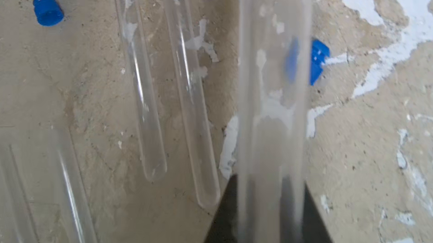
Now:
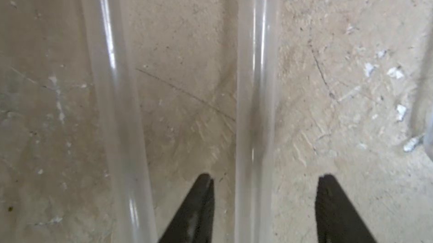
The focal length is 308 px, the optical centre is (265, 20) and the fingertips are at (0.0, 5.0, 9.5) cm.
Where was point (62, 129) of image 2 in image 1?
out of view
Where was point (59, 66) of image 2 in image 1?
out of view
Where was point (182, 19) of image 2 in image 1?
[40, 163]
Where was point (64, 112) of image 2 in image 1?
out of view
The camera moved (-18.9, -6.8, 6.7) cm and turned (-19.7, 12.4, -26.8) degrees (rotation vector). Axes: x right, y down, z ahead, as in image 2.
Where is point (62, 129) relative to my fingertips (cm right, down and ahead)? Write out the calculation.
Same point in image 1: out of view, so can't triangulate
Depth ≈ 13.5 cm
Right of the camera ≈ -8.9 cm
Down from the camera ≈ 4.5 cm
From the fingertips = (right, down, depth) - fingertips = (-8.9, 4.5, 13.5) - (0.0, 5.0, 9.5) = (-8.9, -0.5, 4.0) cm
Between the fingers? no
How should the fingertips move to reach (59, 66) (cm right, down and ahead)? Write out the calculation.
Same point in image 1: out of view, so can't triangulate
Depth ≈ 13.1 cm
Right of the camera ≈ -8.8 cm
Down from the camera ≈ 1.8 cm
From the fingertips = (right, down, depth) - fingertips = (-8.8, 1.8, 13.1) - (0.0, 5.0, 9.5) = (-8.8, -3.2, 3.6) cm
Between the fingers? no
